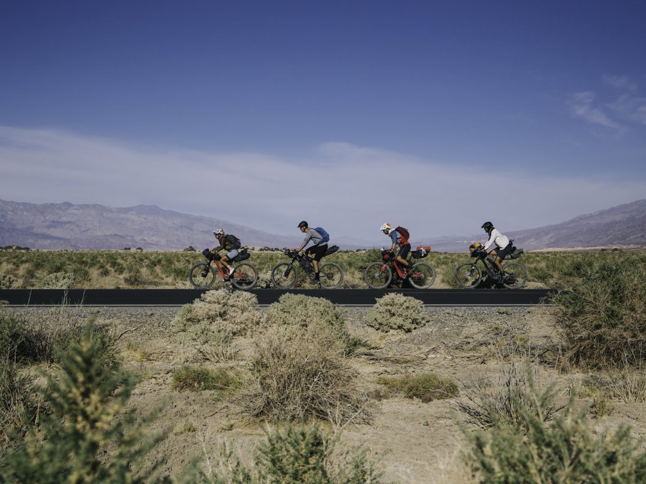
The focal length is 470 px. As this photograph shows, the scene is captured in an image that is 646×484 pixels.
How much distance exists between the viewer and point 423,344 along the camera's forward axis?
9.79 meters

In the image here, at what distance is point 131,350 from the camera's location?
8.88 metres

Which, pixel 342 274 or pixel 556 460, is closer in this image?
pixel 556 460

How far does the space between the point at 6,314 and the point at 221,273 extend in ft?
28.3

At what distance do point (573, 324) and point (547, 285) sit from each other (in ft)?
46.4

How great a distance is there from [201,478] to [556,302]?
6981 millimetres

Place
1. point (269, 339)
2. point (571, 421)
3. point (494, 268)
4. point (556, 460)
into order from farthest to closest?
point (494, 268), point (269, 339), point (571, 421), point (556, 460)

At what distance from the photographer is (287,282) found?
19.1 meters

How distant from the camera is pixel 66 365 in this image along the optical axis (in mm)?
2239

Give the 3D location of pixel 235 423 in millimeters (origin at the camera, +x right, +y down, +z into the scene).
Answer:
(-1095, 2289, 5921)

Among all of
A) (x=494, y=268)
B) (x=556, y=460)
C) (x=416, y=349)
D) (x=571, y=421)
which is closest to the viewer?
(x=556, y=460)

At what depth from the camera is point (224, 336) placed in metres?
9.36

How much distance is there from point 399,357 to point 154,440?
6.87 metres

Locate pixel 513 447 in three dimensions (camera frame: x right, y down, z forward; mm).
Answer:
(1133, 1222, 2786)

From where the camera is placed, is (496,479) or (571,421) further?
(571,421)

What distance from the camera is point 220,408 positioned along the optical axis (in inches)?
251

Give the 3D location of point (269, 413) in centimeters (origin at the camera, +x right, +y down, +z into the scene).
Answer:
(-68, 221, 606)

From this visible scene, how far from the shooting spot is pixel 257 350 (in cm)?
653

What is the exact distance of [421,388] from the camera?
22.7 ft

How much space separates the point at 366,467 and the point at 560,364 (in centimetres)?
494

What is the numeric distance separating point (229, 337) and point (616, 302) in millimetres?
6959

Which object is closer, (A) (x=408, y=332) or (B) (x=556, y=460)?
(B) (x=556, y=460)

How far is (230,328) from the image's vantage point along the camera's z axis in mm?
9826
